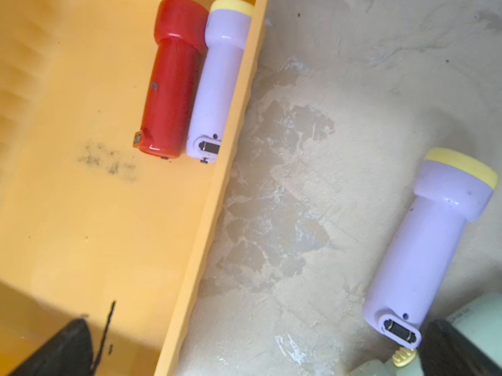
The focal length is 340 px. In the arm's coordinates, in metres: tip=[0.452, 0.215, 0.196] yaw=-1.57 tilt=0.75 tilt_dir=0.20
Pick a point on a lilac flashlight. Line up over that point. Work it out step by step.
Lilac flashlight: at (454, 181)
Where the gripper would land: (301, 285)
Gap right in the picture ~ 0.101 m
Gap up in the picture ~ 0.064 m
Picture right, in the arm's axes = (cos(yaw), sin(yaw)) = (cos(-1.57), sin(-1.57)) = (0.001, -1.000)
Picture up, in the arm's axes = (-sin(yaw), cos(yaw)) = (1.000, 0.001)
Move = gap right * picture right + gap up * picture up = 0.101 * (0.001, -1.000) + 0.064 * (1.000, 0.001) = (0.064, -0.101) m
Goal = tip + move = (0.452, 0.215) + (0.064, -0.101) = (0.516, 0.114) m
Distance to move = sqrt(0.064**2 + (-0.101)**2) = 0.120 m
Lined up before the move (within 0.02 m)? 0.120 >= 0.02, so no
